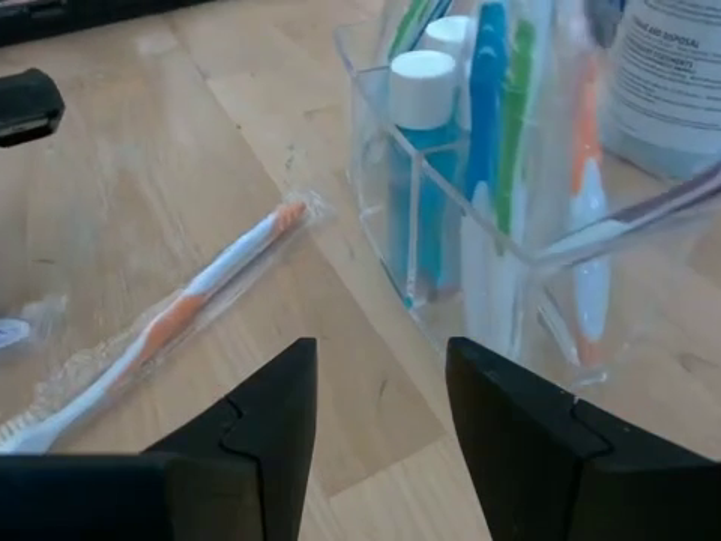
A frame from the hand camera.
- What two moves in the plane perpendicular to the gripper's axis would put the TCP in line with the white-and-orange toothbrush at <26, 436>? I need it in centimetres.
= left: 12.1 / down: 5.9
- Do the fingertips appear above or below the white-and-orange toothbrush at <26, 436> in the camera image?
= above
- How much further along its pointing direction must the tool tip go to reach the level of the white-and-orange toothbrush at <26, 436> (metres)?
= 0.045
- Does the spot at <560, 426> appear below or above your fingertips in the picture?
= below
